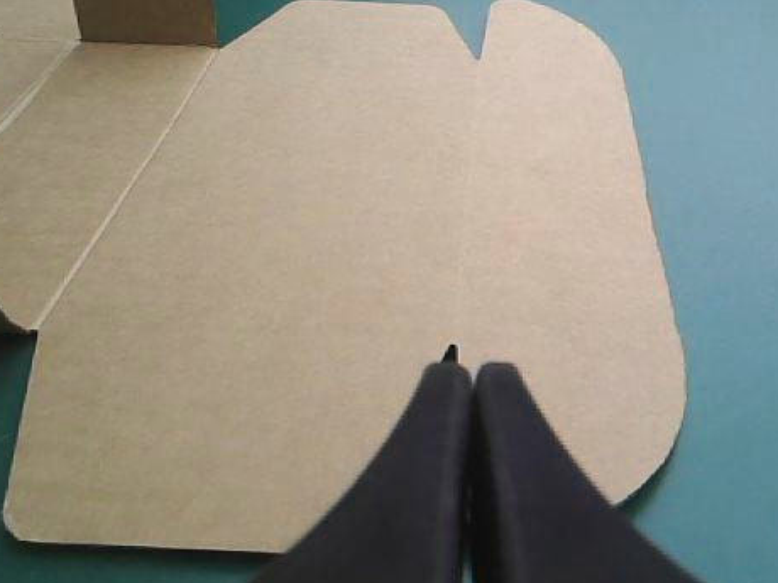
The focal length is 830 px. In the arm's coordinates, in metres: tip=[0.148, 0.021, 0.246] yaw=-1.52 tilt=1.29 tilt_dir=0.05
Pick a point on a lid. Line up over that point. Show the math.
Lid: pixel (396, 227)
Going straight down, the gripper lands: below the picture
Gap right in the picture ≈ -0.031 m
Gap up in the picture ≈ 0.250 m
Picture right, in the arm's axes = (cos(yaw), sin(yaw)) = (cos(-1.52), sin(-1.52)) = (0.051, -0.999)
Picture up, in the arm's axes = (-sin(yaw), cos(yaw)) = (0.999, 0.051)
Move = gap right · picture right + gap up · picture up = -0.031 · (0.051, -0.999) + 0.250 · (0.999, 0.051) = (0.248, 0.044) m
New position = tip + move = (0.148, 0.021) + (0.248, 0.044) = (0.396, 0.065) m
Distance to move = √(0.248² + 0.044²) = 0.252 m
Lined up to begin with (within 0.02 m)? 0.252 ≥ 0.02, so no
